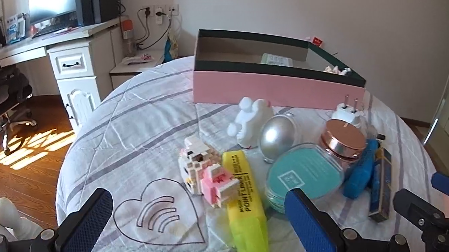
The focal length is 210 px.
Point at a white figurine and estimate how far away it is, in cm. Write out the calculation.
Pixel: (253, 116)
Endpoints: (238, 143), (261, 99)
Size in pixels = √((261 - 238)² + (143 - 99)²) = 50 px
True size ≈ 4.8 cm
Depth = focal length × true size / size in pixels = 210 × 4.8 / 50 = 20.2 cm
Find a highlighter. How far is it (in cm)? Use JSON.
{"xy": [247, 220], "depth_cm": 12.7}
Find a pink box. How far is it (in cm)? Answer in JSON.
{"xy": [230, 71], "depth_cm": 25.7}
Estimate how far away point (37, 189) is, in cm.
92.3
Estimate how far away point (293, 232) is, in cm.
12.9
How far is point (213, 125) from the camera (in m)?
0.238
